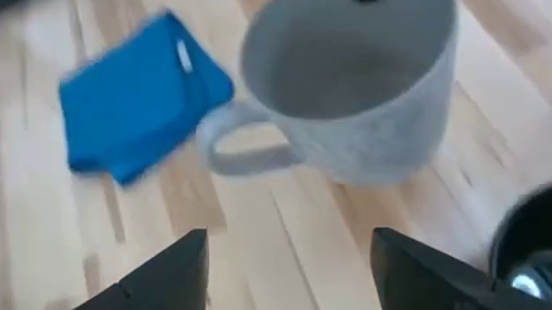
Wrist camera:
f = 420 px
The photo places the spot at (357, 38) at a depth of 25.3 cm.
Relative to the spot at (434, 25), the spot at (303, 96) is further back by 3.3 cm.
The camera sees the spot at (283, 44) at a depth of 23.9 cm.
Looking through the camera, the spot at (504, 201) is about 30.7 cm away.
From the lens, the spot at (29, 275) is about 36.3 cm away.
